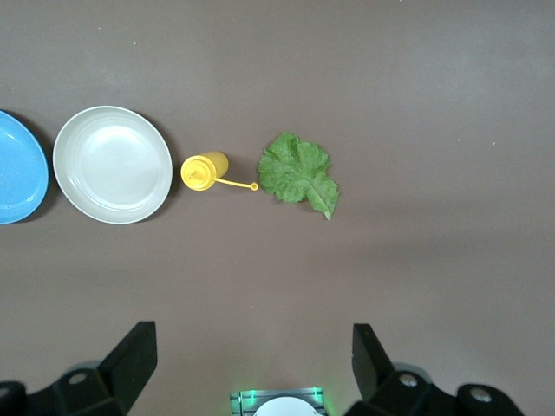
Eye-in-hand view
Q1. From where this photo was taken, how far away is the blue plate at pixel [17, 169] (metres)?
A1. 0.56 metres.

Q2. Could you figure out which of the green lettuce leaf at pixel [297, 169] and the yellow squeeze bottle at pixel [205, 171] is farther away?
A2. The green lettuce leaf.

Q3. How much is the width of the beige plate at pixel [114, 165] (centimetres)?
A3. 20 centimetres.

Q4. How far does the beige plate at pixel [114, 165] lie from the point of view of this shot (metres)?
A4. 0.58 metres.

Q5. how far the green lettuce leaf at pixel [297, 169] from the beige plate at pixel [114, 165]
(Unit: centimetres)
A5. 32 centimetres.

